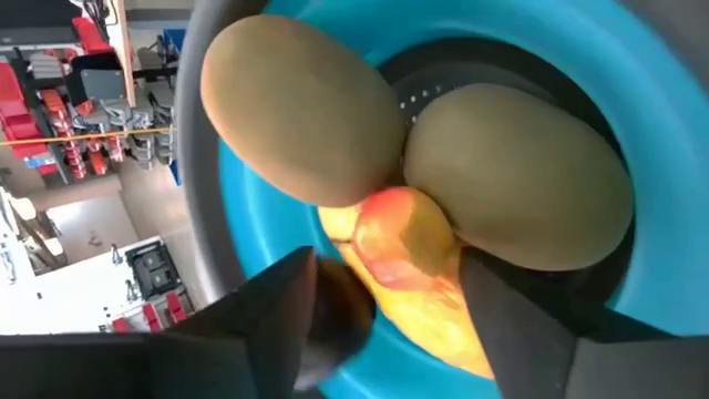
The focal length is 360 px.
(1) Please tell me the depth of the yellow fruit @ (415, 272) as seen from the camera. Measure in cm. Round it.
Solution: Looks like 11 cm.
